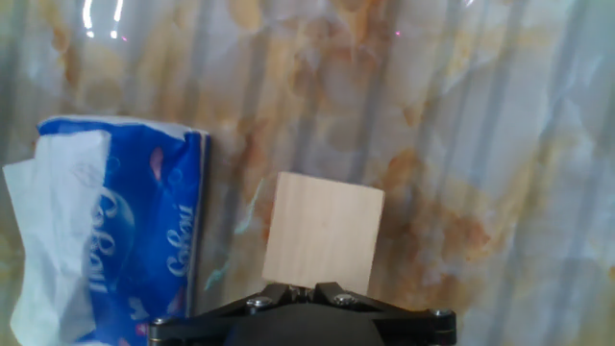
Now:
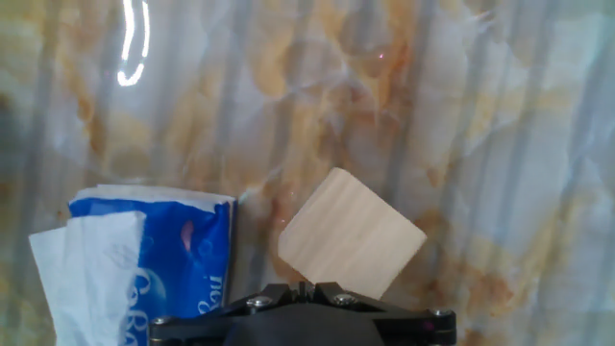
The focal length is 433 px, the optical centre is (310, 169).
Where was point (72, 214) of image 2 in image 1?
[41, 134]
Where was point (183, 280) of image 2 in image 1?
[152, 208]
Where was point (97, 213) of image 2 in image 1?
[65, 132]
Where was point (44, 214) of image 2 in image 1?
[18, 145]
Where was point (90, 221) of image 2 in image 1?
[58, 139]
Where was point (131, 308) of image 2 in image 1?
[96, 229]
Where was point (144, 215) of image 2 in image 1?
[110, 135]
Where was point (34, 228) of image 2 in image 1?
[8, 159]
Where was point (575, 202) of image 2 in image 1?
[554, 144]
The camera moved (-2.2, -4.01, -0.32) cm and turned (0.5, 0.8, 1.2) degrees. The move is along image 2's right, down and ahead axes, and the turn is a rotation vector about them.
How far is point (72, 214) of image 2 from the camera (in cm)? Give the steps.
In image 1: (41, 134)
Lens distortion: small
Without the rotation = (41, 134) rotated by (-0.5, -0.8, -1.2) degrees = (32, 143)
Shift in y = 143 - 214 = -71 px
Pixels from centre = 143 - 169 = -26 px
Depth = (focal length × move down - pixels from centre × move ahead) / shift = (433 × (-4.01) - (-26) × (-0.32)) / (-71) = (-1736.33 - 8.32) / (-71) = -1744.65 / (-71) = 24.6 cm
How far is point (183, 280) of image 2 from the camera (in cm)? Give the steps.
In image 1: (152, 208)
Lens distortion: small
Without the rotation = (152, 208) rotated by (-0.5, -0.8, -1.2) degrees = (146, 215)
Shift in y = 215 - 280 = -65 px
Pixels from centre = 215 - 169 = 46 px
Depth = (focal length × move down - pixels from centre × move ahead) / shift = (433 × (-4.01) - 46 × (-0.32)) / (-65) = (-1736.33 - (-14.72)) / (-65) = -1721.61 / (-65) = 26.5 cm
